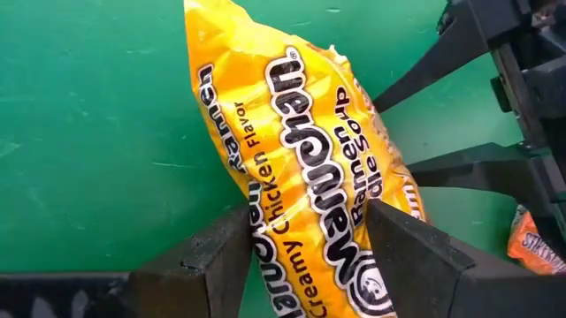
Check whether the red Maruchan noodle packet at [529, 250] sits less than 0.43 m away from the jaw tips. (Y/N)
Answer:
Y
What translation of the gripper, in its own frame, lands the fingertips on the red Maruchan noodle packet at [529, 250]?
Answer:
0.178 m right / 0.084 m down / 0.087 m forward
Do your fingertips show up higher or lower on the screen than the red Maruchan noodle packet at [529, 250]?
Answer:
higher
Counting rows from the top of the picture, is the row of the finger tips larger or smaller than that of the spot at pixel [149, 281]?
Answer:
smaller
